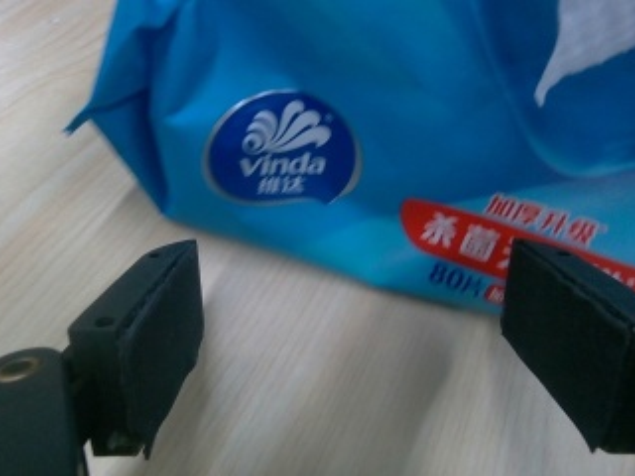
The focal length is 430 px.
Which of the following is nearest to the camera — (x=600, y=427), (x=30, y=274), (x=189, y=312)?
(x=600, y=427)

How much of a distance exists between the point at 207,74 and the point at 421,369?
0.089m

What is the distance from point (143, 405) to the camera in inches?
2.59

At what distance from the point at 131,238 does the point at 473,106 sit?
9.2 centimetres

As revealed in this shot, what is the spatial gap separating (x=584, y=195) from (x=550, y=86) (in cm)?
2.7

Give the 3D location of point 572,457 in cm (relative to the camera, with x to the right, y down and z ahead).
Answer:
(6.4, 5.5, 10.8)

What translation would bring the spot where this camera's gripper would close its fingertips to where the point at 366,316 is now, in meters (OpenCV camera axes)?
(0.005, 0.014, 0.004)

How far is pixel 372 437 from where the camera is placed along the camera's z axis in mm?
103

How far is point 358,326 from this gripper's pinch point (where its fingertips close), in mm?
17

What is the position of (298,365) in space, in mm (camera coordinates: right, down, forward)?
(-5, 32, 109)

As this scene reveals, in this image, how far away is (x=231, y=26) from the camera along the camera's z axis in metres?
0.088

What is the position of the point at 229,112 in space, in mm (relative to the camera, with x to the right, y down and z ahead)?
(-20, -28, 95)

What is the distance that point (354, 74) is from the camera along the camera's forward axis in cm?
8.9

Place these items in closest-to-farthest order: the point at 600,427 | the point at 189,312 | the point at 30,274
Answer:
the point at 600,427, the point at 189,312, the point at 30,274

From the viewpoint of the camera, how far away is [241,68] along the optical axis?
0.092 metres

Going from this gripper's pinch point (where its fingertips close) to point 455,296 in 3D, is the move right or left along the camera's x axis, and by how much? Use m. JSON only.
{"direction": "right", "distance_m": 0.028}

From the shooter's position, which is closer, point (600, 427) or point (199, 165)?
point (600, 427)

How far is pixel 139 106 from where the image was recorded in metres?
0.099

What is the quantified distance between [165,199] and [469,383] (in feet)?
0.308

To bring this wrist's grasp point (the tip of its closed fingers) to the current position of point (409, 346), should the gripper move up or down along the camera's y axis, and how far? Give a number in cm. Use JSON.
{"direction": "down", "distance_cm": 2.1}

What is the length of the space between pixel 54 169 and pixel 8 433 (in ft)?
0.322

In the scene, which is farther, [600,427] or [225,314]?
[225,314]

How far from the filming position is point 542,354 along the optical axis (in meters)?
0.080

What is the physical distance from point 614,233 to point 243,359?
0.286 ft

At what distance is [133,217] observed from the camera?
0.121 meters

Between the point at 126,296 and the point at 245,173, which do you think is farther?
the point at 245,173

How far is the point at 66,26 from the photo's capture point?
0.154m
